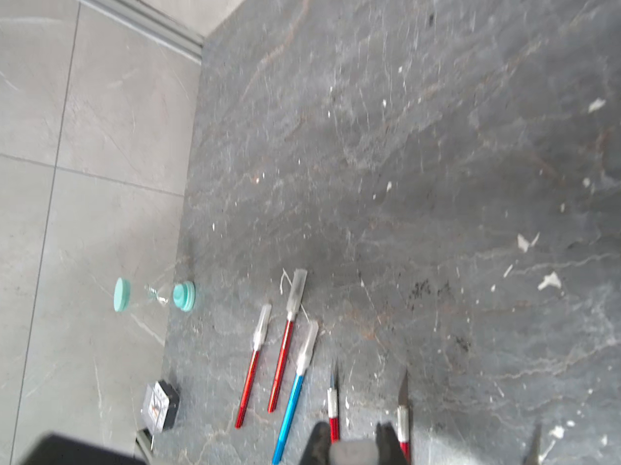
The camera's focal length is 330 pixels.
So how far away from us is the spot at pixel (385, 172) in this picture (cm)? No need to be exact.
27 cm.
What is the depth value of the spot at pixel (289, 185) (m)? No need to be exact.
0.38 m.
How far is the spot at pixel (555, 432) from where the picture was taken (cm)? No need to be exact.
15 cm.
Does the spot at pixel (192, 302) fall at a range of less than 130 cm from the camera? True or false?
True.
